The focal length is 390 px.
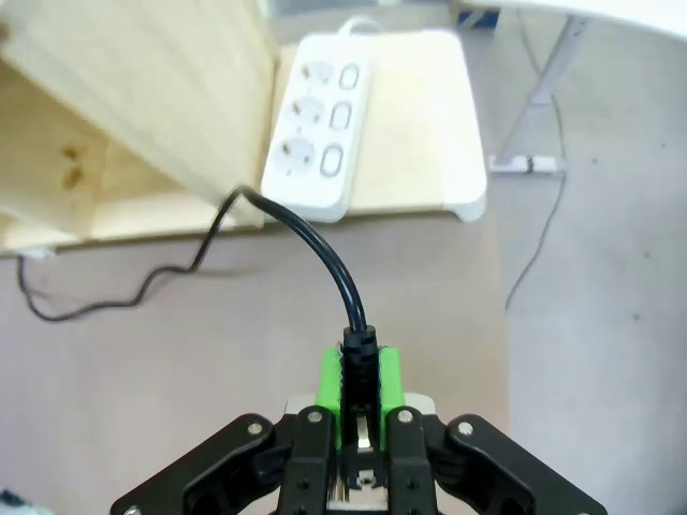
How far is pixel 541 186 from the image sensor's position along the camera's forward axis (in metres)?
1.27

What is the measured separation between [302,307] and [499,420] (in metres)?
0.23

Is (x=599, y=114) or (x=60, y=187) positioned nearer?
(x=60, y=187)

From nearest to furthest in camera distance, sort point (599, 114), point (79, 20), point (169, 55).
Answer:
point (79, 20)
point (169, 55)
point (599, 114)

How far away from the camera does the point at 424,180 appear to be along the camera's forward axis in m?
0.34

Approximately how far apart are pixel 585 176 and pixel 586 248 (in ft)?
0.93

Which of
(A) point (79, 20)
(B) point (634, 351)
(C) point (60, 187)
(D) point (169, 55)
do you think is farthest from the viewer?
(B) point (634, 351)

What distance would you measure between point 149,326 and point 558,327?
1.24m

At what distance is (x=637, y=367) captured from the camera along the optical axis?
1105mm

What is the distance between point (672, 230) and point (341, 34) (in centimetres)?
156.9

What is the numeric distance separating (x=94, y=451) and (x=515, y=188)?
139.6cm

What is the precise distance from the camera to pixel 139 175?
0.36 meters

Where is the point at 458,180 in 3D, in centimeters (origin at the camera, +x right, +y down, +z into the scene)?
(10.2, -7.6, 33.2)

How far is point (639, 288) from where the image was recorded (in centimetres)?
115.3

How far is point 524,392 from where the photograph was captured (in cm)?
116.8

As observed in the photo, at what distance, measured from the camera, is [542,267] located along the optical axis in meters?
1.23

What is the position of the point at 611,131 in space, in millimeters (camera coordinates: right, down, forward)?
(1097, -555, 1268)

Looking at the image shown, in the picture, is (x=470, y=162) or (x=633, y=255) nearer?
(x=470, y=162)

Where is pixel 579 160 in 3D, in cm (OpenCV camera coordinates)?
(89.9, -40.6, 126.8)

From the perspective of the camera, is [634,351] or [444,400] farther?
[634,351]

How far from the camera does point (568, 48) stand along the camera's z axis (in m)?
0.62

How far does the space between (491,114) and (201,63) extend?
1.38 meters

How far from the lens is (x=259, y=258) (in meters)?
0.40
